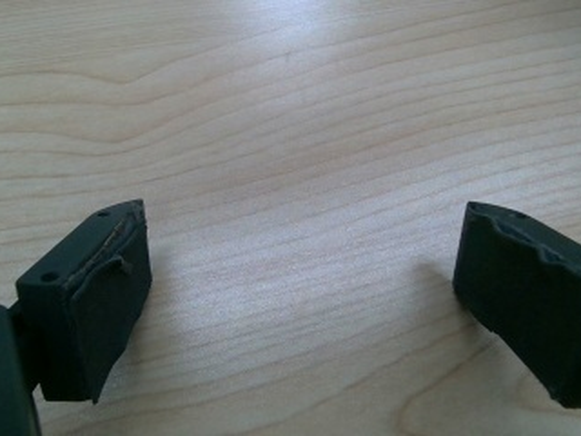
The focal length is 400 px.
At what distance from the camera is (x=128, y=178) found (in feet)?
0.367

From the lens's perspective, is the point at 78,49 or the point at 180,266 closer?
the point at 180,266

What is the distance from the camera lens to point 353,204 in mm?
113

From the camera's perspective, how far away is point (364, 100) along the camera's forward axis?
0.427 ft

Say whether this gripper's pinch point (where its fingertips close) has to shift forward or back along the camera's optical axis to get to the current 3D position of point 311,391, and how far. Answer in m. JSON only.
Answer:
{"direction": "back", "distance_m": 0.022}

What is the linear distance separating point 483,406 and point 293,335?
0.045 meters

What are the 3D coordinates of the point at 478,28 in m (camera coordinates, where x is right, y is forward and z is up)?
(0.069, 0.149, 0.070)

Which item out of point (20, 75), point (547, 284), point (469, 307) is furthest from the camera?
point (20, 75)

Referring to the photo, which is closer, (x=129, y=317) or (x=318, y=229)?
(x=129, y=317)

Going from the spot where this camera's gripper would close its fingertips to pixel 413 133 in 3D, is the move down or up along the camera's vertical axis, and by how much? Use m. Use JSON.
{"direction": "up", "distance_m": 0.028}

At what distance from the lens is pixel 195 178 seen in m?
0.113

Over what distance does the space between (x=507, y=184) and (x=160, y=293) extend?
0.102 m

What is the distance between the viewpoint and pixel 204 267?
4.00 inches

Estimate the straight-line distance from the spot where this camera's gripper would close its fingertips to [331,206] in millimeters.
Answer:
11

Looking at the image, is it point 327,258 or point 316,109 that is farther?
point 316,109

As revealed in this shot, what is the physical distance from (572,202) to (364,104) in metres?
0.066

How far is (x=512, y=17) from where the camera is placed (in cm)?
15.3

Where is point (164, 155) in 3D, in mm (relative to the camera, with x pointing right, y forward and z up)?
(-38, 116, 19)

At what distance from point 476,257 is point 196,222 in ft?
0.225

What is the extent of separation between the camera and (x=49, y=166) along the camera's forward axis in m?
0.112

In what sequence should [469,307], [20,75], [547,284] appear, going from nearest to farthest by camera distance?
[547,284] < [469,307] < [20,75]

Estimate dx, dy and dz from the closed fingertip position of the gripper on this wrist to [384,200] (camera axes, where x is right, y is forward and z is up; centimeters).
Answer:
(2.4, 0.2, 0.7)

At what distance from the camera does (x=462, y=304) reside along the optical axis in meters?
0.102

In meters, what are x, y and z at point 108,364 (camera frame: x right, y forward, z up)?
(-0.032, 0.067, -0.026)

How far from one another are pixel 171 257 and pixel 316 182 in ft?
0.150

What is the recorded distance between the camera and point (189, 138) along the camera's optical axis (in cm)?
11.9
